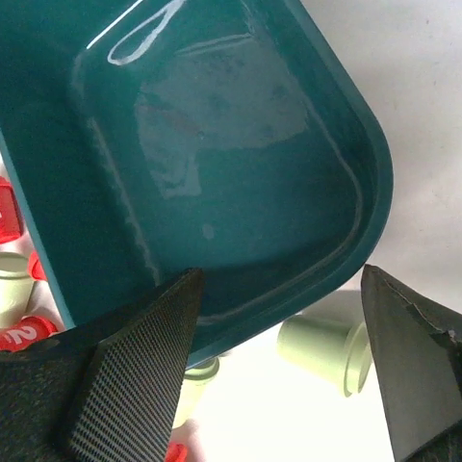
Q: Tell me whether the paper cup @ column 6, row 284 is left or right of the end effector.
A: left
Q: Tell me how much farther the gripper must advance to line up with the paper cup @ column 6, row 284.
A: 4.6 cm
